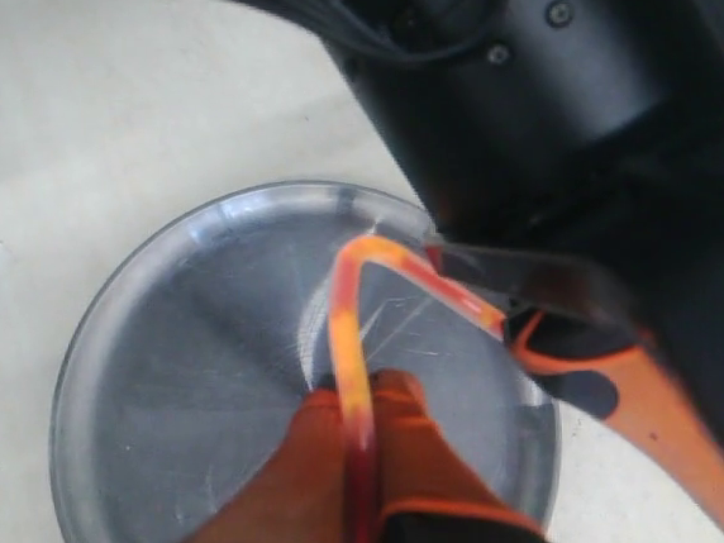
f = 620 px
The spot at pixel column 274, row 57 vs the plate near column 179, row 356, which is nearer the lens?
(A) the plate near column 179, row 356
(B) the spot at pixel column 274, row 57
(A)
i need the depth for the spot at pixel column 386, row 205
(A) 360 millimeters
(B) 173 millimeters
(C) 1555 millimeters
(D) 749 millimeters
(A)
Which one is closer up, the spot at pixel column 51, row 89 or the spot at pixel column 306, row 481?
(A) the spot at pixel column 306, row 481
(B) the spot at pixel column 51, row 89
(A)
Tell me if the spot at pixel column 322, row 105 is beyond 300 millimeters from the camera.
(A) No
(B) Yes
(B)
I want to know how far the spot at pixel column 127, row 446 is from the camera.
(A) 314 millimeters
(B) 218 millimeters
(A)
Would you say the spot at pixel column 265, row 329 lies more than 500 millimeters from where the camera is?
(A) No
(B) Yes
(A)
Checking: how far is the spot at pixel column 127, row 446 from the plate near column 179, row 356?
(A) 33 millimeters
(B) 23 millimeters
(C) 49 millimeters
(C)
